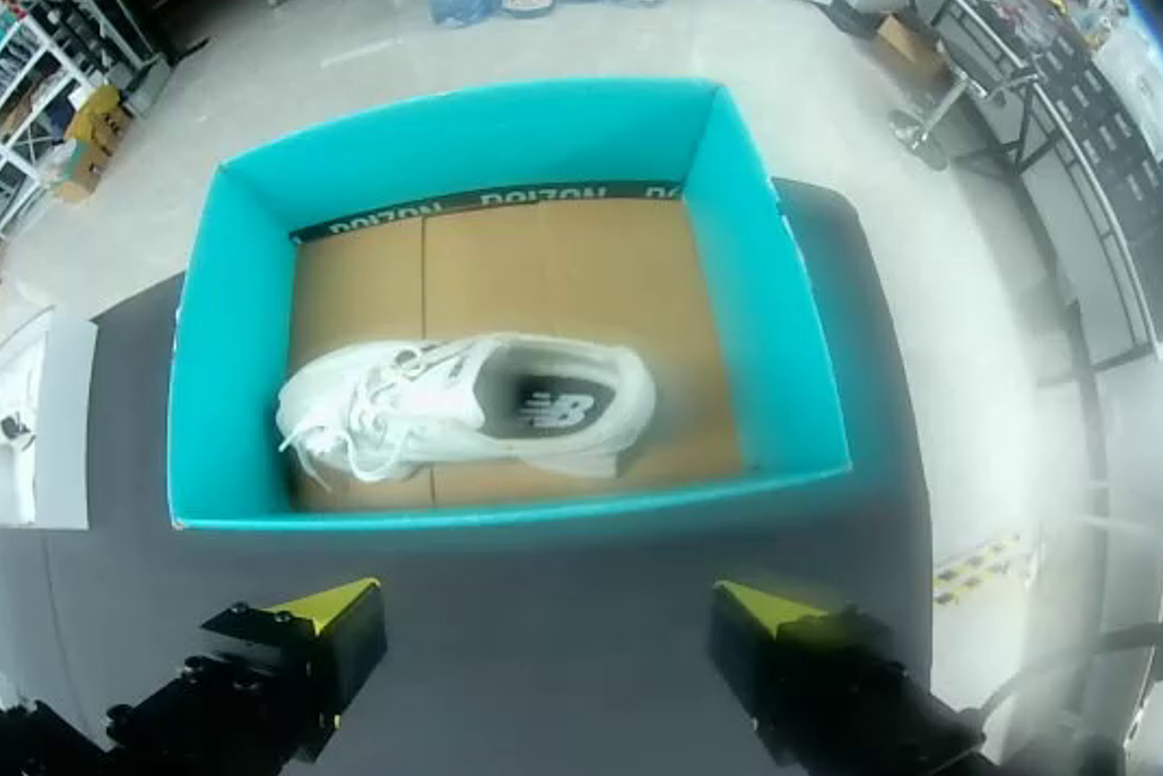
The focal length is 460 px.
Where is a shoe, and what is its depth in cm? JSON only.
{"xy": [377, 411], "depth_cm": 27.8}
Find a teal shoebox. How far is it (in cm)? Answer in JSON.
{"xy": [507, 144], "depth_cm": 31.7}
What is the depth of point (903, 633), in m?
0.334
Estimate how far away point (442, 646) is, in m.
0.346
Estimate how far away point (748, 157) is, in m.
0.252
